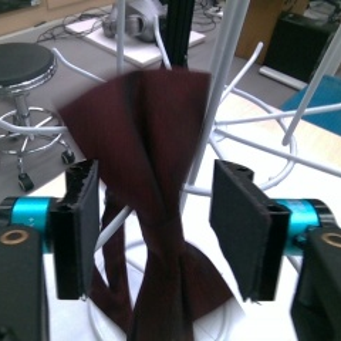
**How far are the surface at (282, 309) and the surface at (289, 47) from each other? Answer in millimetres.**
Around 2089 mm.

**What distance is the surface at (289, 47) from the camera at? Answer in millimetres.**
Around 2080 mm.

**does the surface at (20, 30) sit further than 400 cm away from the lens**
No.

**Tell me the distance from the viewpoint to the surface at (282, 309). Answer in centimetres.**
Around 31.5 cm.

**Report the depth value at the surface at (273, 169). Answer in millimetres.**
Around 463 mm.

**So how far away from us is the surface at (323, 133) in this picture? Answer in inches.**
Around 22.5 in.

